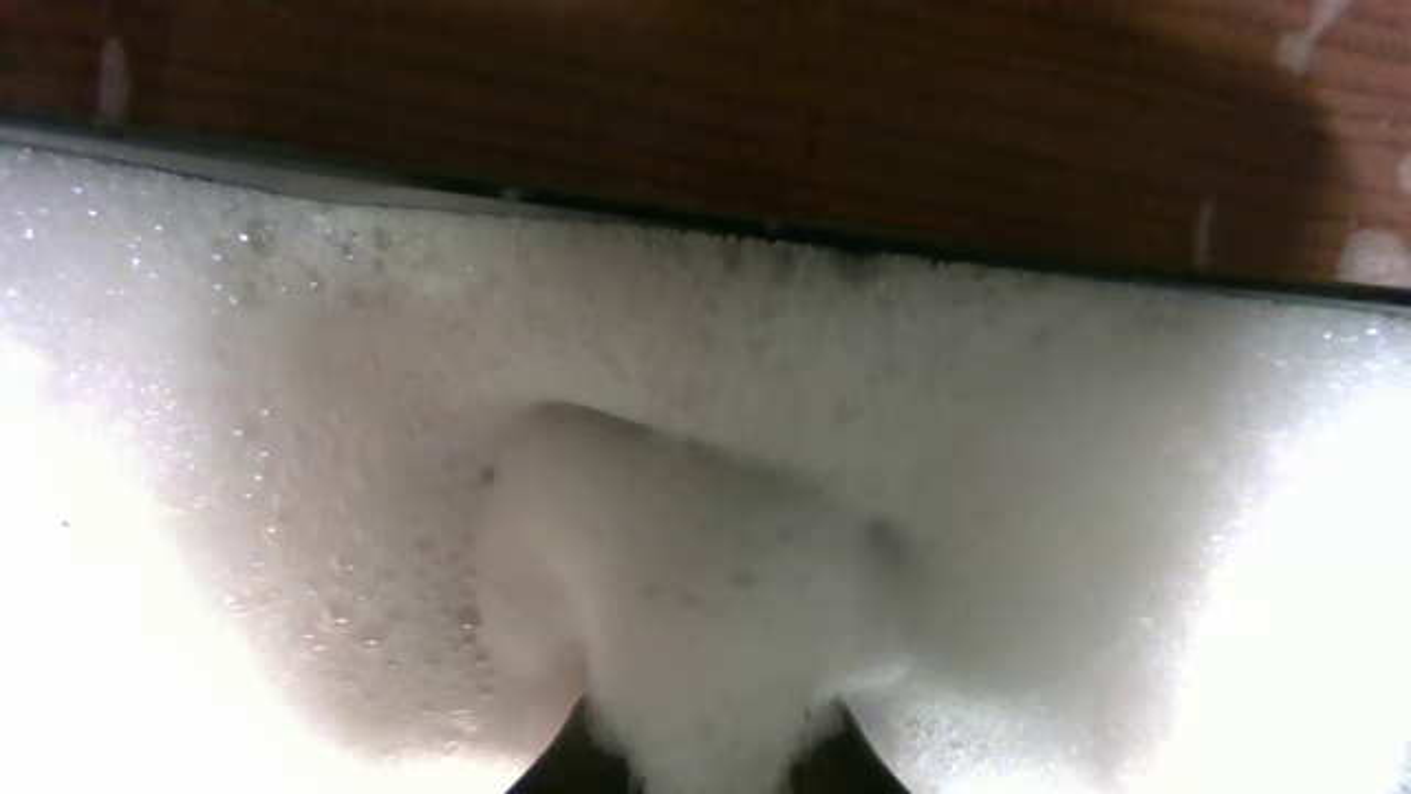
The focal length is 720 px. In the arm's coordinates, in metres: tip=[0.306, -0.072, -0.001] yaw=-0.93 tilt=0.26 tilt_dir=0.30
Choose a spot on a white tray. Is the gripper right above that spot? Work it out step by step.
White tray: at (201, 331)
Spot straight below the gripper: (699, 629)
Offset right in the image ~ -0.060 m
Offset up in the image ~ 0.042 m
Image right, in the arm's axes = (cos(yaw), sin(yaw)) = (cos(-0.93), sin(-0.93)) = (0.598, -0.802)
Image up, in the arm's axes = (-sin(yaw), cos(yaw)) = (0.802, 0.598)
Move = offset right * image right + offset up * image up = -0.060 * (0.598, -0.802) + 0.042 * (0.802, 0.598) = (-0.002, 0.073) m
Goal = tip + move = (0.306, -0.072) + (-0.002, 0.073) = (0.304, 0.001) m
Length of the move = sqrt((-0.002)**2 + 0.073**2) = 0.073 m
Lined up (within 0.02 m)? 0.073 >= 0.02, so no
